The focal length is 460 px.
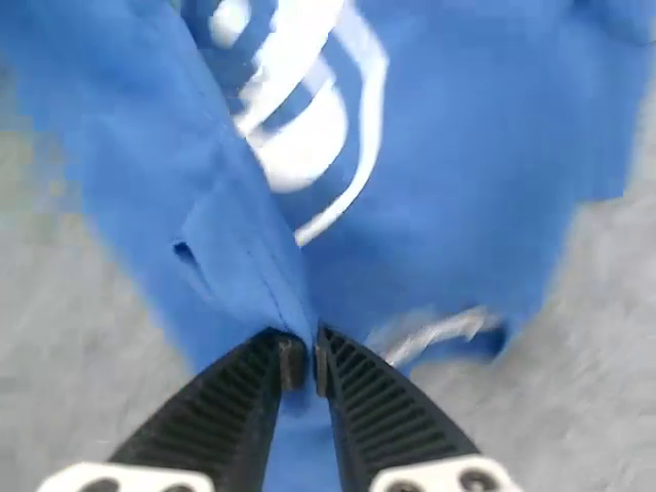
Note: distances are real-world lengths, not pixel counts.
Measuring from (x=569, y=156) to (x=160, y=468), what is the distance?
193 mm

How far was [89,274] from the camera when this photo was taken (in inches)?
7.16

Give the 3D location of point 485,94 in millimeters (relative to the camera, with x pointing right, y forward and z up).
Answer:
(59, 187, 61)

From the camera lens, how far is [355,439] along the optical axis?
0.289ft

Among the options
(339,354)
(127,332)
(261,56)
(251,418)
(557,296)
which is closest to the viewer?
(251,418)

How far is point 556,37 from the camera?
7.37 inches

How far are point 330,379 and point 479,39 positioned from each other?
0.476ft

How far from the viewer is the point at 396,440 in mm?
87

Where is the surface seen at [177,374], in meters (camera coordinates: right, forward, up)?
(-0.069, 0.199, -0.055)

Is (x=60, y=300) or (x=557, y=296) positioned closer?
(x=60, y=300)

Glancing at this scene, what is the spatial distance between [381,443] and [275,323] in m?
0.05

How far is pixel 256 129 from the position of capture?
0.17 metres

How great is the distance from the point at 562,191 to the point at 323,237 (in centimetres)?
10.7

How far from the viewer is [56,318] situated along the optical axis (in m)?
0.18

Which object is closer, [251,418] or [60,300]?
[251,418]

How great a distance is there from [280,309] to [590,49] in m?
0.17

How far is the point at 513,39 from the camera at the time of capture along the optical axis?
18.4 cm

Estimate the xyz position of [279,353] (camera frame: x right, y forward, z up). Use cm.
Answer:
(-1.4, 11.4, -2.6)

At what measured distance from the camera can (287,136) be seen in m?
0.17

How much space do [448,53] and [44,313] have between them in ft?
0.62

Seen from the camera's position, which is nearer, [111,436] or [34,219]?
[34,219]

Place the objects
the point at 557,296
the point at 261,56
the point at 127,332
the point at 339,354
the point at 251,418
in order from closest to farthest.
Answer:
the point at 251,418 → the point at 339,354 → the point at 261,56 → the point at 127,332 → the point at 557,296

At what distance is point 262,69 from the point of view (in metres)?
0.17
